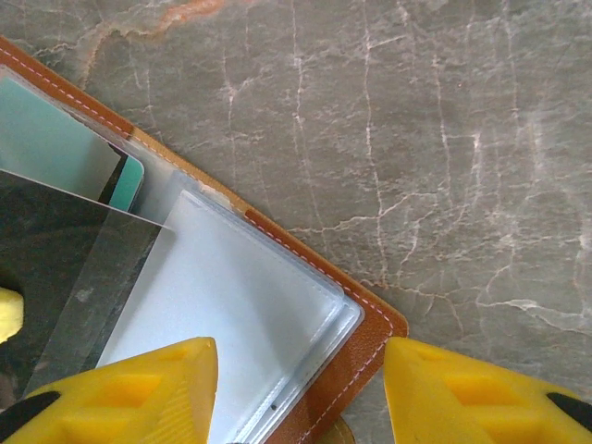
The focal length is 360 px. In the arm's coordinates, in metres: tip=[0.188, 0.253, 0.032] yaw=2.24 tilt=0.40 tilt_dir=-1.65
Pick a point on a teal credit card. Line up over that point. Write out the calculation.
Teal credit card: at (48, 148)
Going straight down, the gripper lands at: (313, 332)
Offset right in the image ≈ -0.082 m
Offset up in the image ≈ 0.053 m
Image right, in the arm's axes = (cos(yaw), sin(yaw)) = (cos(2.24), sin(2.24)) = (-0.620, 0.784)
Image up, in the arm's axes = (-sin(yaw), cos(yaw)) = (-0.784, -0.620)
Move = offset right × image right + offset up × image up = -0.082 × (-0.620, 0.784) + 0.053 × (-0.784, -0.620) = (0.009, -0.097) m
New position = tip + move = (0.188, 0.253) + (0.009, -0.097) = (0.197, 0.156) m
Distance to move = √(0.009² + (-0.097)²) = 0.097 m
Lined up already (within 0.02 m)? 0.097 ≥ 0.02, so no
